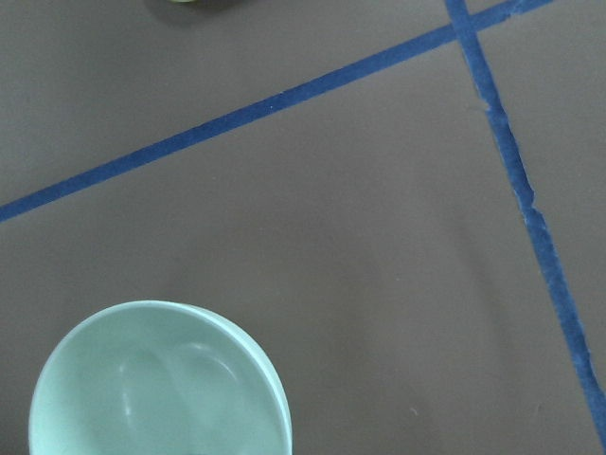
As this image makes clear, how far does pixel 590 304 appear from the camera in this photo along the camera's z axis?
0.742 feet

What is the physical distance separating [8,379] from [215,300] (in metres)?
0.155

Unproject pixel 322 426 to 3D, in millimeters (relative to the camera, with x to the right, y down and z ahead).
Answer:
(10, 114, 251)

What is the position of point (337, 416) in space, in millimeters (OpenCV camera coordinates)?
(19, 108, 249)

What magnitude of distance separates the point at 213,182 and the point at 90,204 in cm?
8.4

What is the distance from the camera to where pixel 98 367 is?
0.797 feet

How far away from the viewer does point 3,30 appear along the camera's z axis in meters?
0.295

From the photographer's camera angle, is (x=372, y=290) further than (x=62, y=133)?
No

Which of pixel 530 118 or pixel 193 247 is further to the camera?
pixel 193 247

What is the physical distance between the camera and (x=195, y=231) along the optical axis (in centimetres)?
26.7

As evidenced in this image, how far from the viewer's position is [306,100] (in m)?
0.256

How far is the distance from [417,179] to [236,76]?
0.124 meters

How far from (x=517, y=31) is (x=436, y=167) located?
8.3cm

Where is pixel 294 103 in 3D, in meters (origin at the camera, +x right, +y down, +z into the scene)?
(-0.005, -0.072, 0.257)

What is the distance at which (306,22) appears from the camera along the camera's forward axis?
0.256m

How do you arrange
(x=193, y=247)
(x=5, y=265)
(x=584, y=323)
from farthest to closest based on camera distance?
(x=5, y=265) → (x=193, y=247) → (x=584, y=323)

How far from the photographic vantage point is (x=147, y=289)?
27.2 cm

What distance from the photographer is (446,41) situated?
241 millimetres

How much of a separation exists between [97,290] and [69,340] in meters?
0.062

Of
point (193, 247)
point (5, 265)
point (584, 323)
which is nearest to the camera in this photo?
point (584, 323)

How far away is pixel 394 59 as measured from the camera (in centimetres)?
24.6

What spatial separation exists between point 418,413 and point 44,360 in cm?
23.6
